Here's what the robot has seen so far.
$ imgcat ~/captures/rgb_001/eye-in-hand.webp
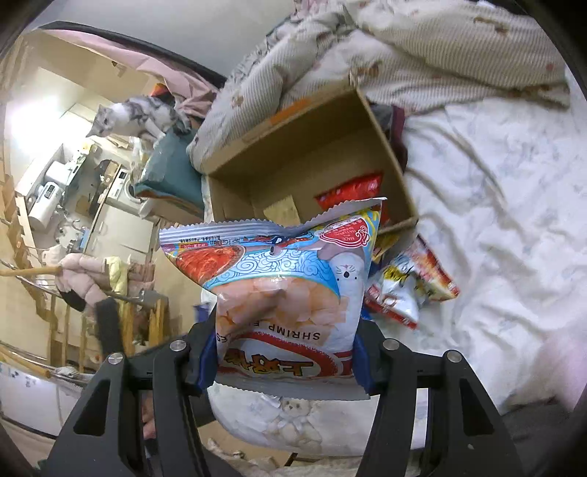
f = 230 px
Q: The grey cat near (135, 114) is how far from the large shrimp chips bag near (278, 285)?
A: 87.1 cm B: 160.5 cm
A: A
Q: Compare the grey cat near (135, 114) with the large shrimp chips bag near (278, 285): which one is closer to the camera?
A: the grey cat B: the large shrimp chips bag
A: B
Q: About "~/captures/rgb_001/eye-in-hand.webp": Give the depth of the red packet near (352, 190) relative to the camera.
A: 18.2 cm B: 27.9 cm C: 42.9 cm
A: B
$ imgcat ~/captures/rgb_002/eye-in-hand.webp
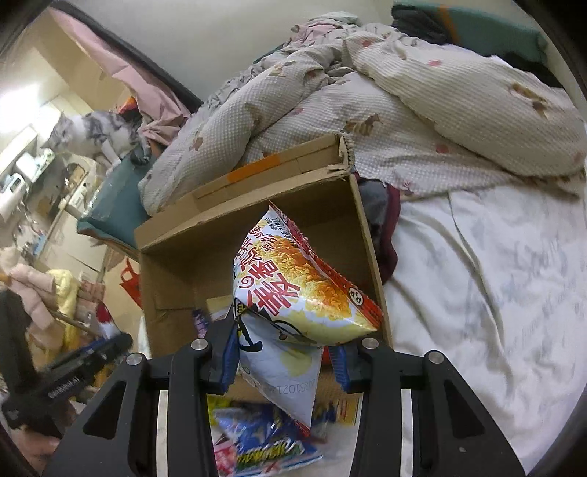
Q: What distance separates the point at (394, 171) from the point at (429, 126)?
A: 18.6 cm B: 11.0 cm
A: B
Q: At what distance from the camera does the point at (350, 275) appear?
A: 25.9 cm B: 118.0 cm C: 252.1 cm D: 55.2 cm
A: A
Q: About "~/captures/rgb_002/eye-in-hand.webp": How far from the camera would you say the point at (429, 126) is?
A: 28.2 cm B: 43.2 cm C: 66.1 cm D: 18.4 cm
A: A
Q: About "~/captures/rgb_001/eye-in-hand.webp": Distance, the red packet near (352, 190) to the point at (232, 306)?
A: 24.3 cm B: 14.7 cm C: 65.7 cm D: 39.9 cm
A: A
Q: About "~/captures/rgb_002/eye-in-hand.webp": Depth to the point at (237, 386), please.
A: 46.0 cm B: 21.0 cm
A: B
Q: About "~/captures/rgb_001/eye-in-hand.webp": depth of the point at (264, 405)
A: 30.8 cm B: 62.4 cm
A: A
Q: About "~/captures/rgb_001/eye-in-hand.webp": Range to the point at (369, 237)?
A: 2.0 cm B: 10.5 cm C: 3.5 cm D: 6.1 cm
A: B
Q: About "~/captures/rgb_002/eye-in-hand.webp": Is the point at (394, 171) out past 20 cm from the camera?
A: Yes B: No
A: A
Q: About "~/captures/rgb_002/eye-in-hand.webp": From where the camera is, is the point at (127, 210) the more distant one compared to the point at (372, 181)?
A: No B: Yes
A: B
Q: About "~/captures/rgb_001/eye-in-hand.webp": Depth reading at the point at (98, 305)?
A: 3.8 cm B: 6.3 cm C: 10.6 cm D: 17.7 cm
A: D
